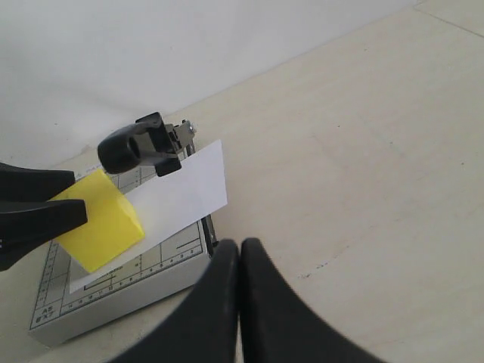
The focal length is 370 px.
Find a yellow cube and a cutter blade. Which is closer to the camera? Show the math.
Yellow cube: pixel (102, 219), depth: about 33.3 cm
Cutter blade: pixel (140, 147), depth: about 20.7 cm
Depths: 20.7 < 33.3
Answer: cutter blade
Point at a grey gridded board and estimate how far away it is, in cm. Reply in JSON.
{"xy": [129, 283], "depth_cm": 32.9}
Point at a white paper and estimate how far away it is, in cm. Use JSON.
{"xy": [185, 190], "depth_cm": 40.1}
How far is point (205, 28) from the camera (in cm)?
56.3
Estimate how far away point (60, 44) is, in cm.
53.4
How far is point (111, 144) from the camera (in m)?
0.187
